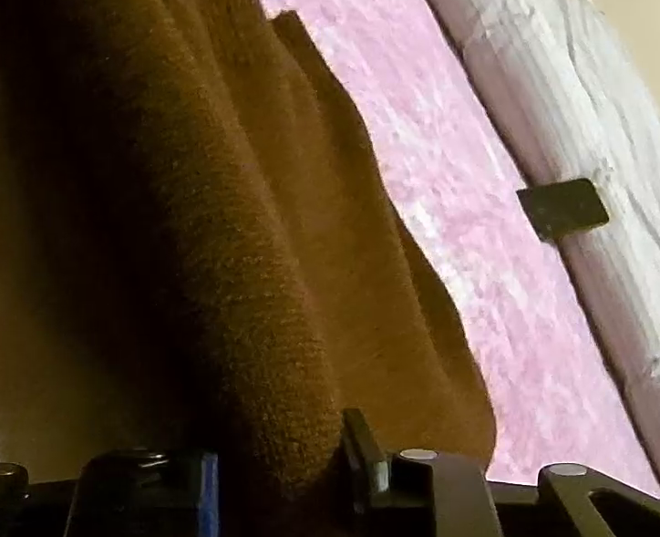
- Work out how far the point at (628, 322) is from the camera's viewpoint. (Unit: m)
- It's about 0.883 meters away.
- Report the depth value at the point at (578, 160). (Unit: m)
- Looks like 0.911 meters.
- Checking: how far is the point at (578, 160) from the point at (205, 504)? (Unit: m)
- Estimated: 0.916 meters.
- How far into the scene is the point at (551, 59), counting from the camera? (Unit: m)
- Approximately 0.936 meters.
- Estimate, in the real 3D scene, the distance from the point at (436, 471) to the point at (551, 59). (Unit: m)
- About 0.955 meters apart.
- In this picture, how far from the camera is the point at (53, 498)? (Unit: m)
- That's 0.086 meters.
